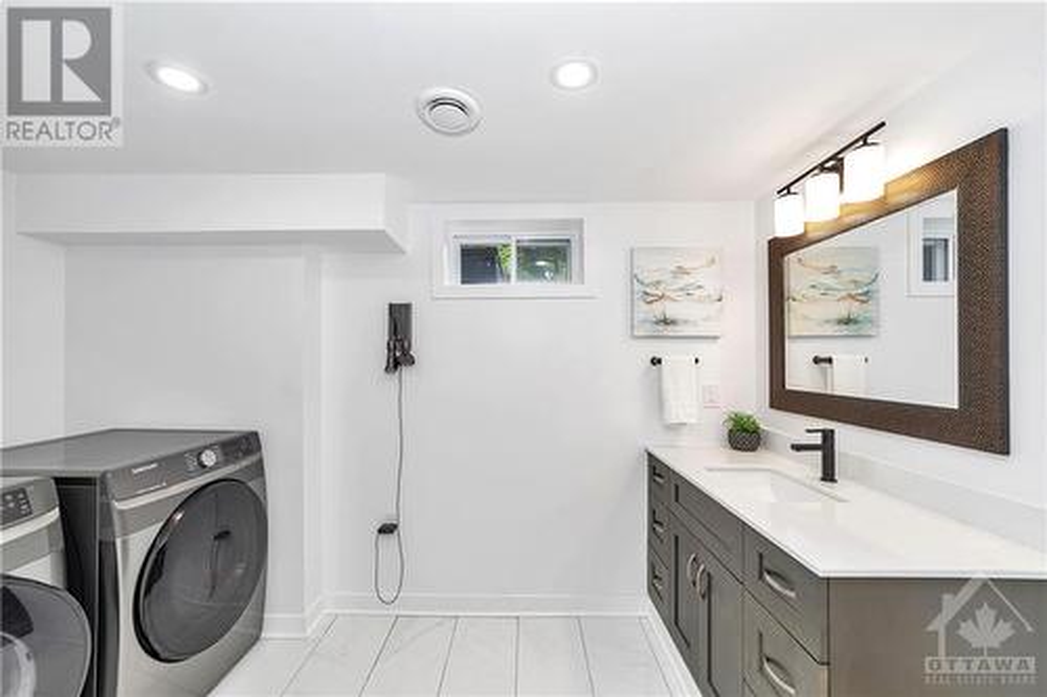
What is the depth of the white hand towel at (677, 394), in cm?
250.8
